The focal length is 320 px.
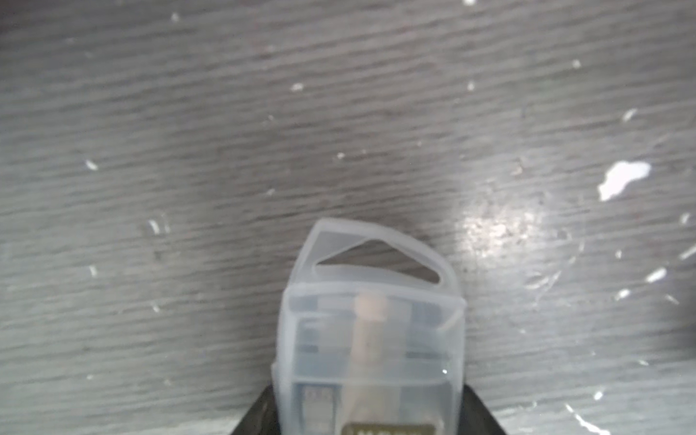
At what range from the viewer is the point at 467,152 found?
68 millimetres

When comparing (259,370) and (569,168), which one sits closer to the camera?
(569,168)

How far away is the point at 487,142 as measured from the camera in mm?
67

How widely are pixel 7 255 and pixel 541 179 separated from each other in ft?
0.404

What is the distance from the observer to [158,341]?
8.7 centimetres

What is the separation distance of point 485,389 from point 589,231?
50 mm

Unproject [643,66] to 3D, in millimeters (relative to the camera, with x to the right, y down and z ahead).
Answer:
(58, -28, 61)

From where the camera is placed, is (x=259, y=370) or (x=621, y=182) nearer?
(x=621, y=182)

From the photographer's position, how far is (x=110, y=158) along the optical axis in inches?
2.77

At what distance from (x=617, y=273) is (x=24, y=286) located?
145 mm

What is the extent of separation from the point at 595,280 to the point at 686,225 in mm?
23

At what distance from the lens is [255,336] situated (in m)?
0.086

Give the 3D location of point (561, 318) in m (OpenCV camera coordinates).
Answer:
(0.056, 0.025, 0.082)

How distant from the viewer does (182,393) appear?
0.306 feet

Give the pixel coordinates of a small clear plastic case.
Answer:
(373, 325)

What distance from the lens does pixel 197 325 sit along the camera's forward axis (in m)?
0.085

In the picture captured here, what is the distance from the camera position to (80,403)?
95 mm
